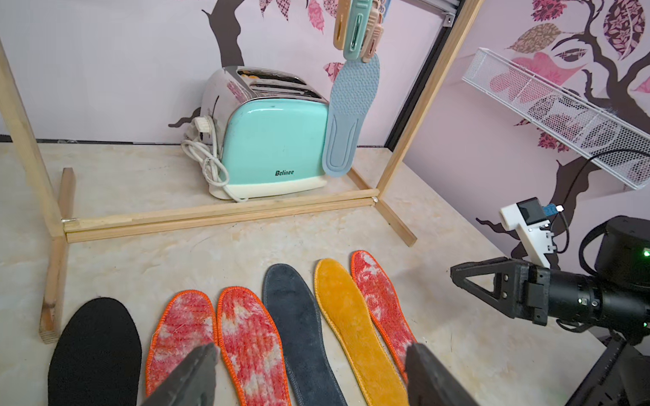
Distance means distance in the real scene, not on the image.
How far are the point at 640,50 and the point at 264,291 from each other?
83.4cm

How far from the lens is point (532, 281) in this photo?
0.37m

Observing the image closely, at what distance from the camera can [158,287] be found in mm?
371

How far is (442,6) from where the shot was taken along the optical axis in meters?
0.82

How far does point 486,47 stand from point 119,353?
101.7 centimetres

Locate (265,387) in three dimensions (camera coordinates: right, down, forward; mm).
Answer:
(-69, 199, 326)

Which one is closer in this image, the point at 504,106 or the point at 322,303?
the point at 322,303

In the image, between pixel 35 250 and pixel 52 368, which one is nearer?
pixel 52 368

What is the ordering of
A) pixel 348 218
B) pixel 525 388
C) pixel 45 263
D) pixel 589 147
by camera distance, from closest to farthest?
pixel 45 263 < pixel 525 388 < pixel 348 218 < pixel 589 147

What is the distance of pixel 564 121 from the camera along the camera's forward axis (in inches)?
27.74

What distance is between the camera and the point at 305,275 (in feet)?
1.57

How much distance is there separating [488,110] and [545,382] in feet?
2.07

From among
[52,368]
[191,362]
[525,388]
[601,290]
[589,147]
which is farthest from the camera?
[589,147]

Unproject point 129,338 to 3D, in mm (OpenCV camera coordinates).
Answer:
(-222, 144, 309)

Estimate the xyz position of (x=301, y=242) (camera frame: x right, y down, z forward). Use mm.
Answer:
(-45, 68, 529)

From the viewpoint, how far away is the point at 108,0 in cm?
45.0

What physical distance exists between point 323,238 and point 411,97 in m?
0.66

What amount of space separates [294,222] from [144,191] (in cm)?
27.5

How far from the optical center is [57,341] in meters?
0.29

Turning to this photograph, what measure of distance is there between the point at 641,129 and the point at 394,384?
0.69m

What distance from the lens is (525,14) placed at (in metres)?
0.74

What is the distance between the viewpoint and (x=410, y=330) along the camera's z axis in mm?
476

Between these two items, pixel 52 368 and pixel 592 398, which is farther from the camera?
pixel 592 398
